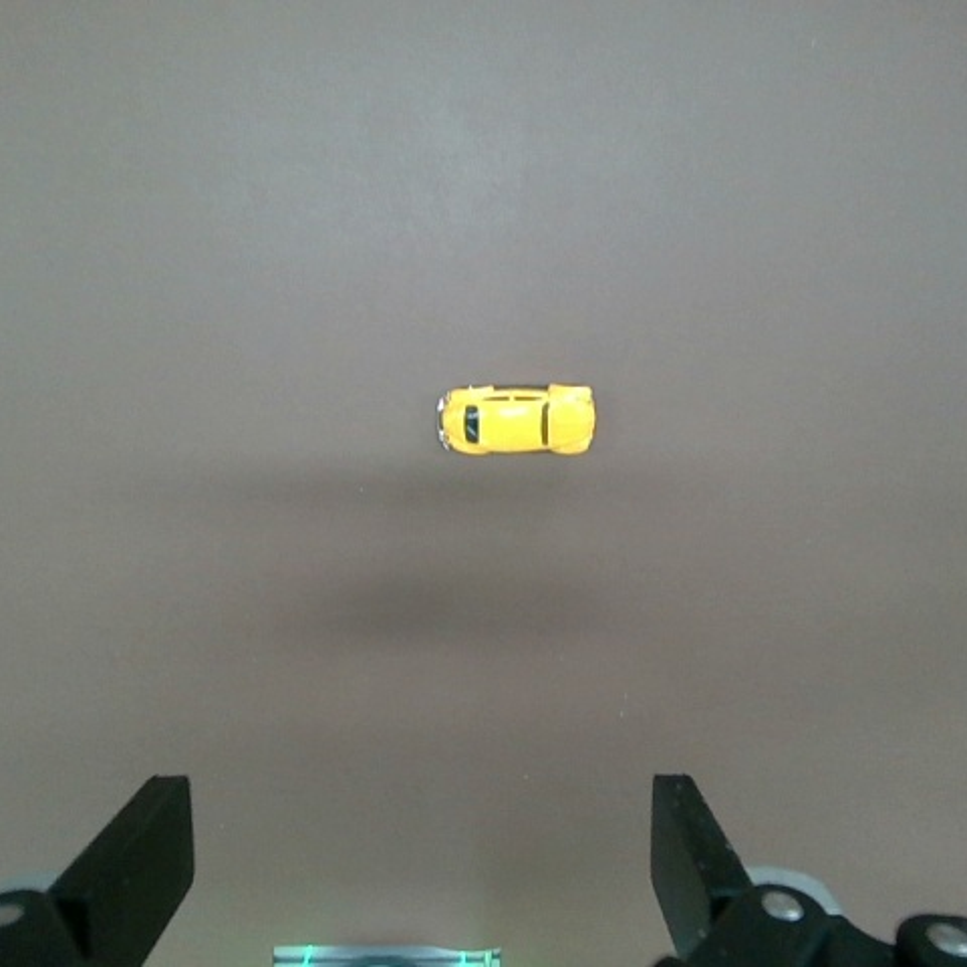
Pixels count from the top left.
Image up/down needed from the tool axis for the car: Up.
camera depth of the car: 0.53 metres.
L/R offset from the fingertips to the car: 0.04 metres to the right.
